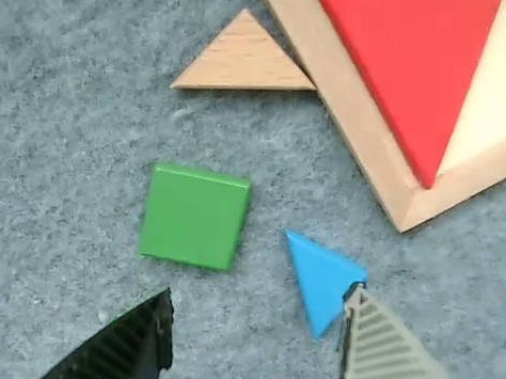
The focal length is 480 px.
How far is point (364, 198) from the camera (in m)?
0.179
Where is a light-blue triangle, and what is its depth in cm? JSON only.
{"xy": [327, 274], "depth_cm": 18.1}
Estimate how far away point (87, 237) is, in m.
0.191
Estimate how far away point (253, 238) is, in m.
0.188
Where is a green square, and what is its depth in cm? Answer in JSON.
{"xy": [195, 207], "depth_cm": 17.2}
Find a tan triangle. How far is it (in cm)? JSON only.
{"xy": [243, 58], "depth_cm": 15.5}
